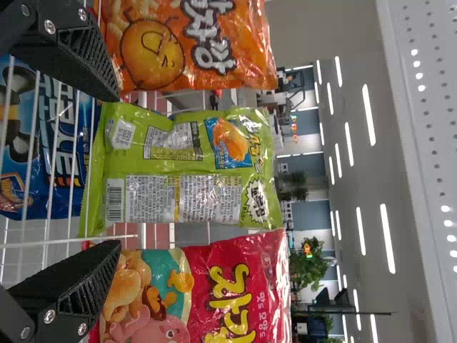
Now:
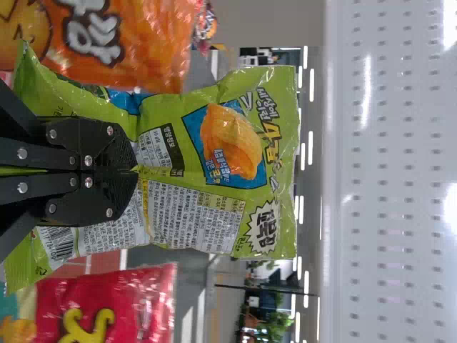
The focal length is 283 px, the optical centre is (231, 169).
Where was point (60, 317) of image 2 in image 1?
[206, 272]
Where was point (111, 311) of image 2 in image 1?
[244, 266]
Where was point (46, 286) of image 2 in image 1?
[190, 251]
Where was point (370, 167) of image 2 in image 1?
[442, 123]
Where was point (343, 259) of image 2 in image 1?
[434, 201]
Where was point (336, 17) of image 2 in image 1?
[387, 12]
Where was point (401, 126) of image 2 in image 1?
out of view
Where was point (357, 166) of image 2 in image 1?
[430, 125]
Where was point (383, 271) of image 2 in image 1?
out of view
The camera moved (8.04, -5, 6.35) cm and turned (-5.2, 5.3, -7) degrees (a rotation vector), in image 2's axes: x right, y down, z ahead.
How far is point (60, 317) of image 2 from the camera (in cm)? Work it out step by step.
Same point in image 1: (206, 272)
Lens distortion: small
Corrected for the turn = (206, 272) rotated by (5.2, -5.3, 7) degrees = (170, 240)
Parallax in x = 170 - 60 = 110 px
Pixels from centre = 170 - 231 = -61 px
Depth = (focal length · move right - pixels from centre · move ahead) / parallax = (283 · 8.04 - (-61) · 6.35) / 110 = (2275.32 - (-387.35)) / 110 = 2662.67 / 110 = 24.2 cm
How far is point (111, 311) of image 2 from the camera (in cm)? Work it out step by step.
Same point in image 1: (244, 266)
Lens distortion: small
Corrected for the turn = (244, 266) rotated by (5.2, -5.3, 7) degrees = (208, 238)
Parallax in x = 208 - 111 = 97 px
Pixels from centre = 208 - 231 = -23 px
Depth = (focal length · move right - pixels from centre · move ahead) / parallax = (283 · 8.04 - (-23) · 6.35) / 97 = (2275.32 - (-146.05)) / 97 = 2421.37 / 97 = 25.0 cm
